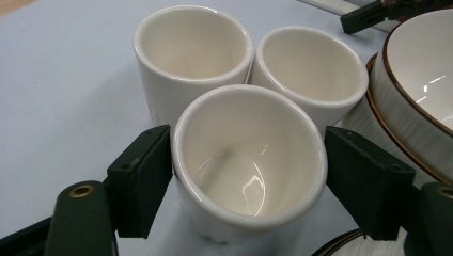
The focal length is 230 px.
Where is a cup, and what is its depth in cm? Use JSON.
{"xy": [193, 45], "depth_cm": 15.3}
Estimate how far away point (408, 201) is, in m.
0.066
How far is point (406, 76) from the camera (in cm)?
14.1
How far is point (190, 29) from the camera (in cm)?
14.6
